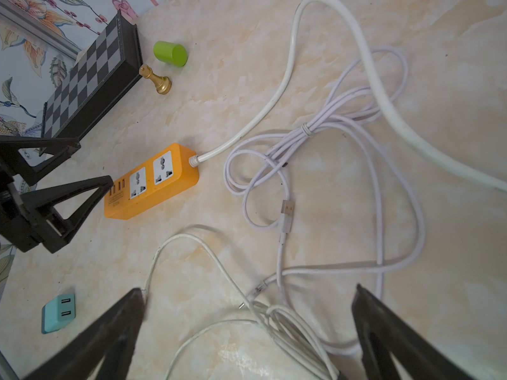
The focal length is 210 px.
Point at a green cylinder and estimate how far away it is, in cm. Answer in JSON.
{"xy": [171, 53], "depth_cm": 32.9}
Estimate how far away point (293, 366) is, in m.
0.18
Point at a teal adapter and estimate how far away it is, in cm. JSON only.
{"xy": [59, 309], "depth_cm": 33.5}
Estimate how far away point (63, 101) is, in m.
0.48
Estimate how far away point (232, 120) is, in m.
0.27
